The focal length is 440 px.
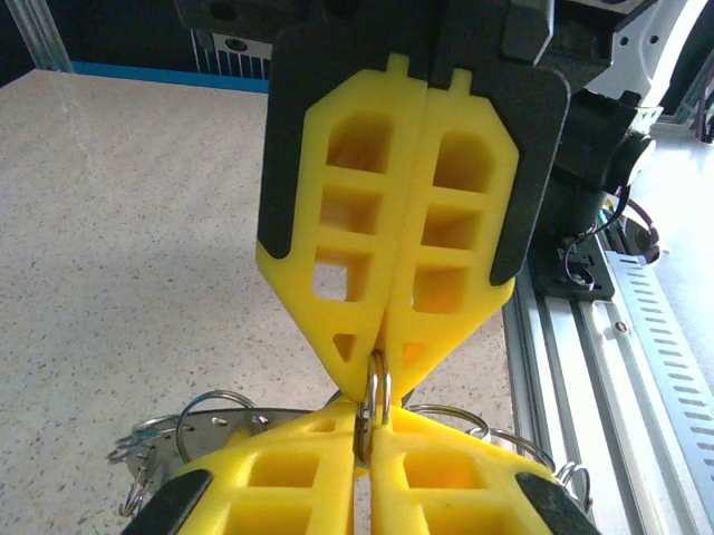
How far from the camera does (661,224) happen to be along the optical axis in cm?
46.9

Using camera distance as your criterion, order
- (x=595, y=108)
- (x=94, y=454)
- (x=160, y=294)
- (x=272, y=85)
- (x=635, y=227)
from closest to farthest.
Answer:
1. (x=272, y=85)
2. (x=94, y=454)
3. (x=595, y=108)
4. (x=160, y=294)
5. (x=635, y=227)

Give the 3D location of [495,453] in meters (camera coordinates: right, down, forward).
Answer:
(0.022, 0.030, 0.069)

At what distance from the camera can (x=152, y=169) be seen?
0.50 metres

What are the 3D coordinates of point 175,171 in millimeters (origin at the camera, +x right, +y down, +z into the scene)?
(-209, -111, 500)

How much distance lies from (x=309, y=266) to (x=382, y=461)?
35mm

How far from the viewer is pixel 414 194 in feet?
0.26

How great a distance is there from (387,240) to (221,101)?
24.88 inches

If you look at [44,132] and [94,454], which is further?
[44,132]

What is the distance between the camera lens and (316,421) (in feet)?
0.27

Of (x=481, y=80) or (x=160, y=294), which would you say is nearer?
(x=481, y=80)

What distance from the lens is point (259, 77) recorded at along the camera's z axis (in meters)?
0.71

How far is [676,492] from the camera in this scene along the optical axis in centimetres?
27.2

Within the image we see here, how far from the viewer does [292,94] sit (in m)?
0.07

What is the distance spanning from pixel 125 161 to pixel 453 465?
21.63 inches

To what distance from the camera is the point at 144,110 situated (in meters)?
0.60

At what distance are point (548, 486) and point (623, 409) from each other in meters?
0.31
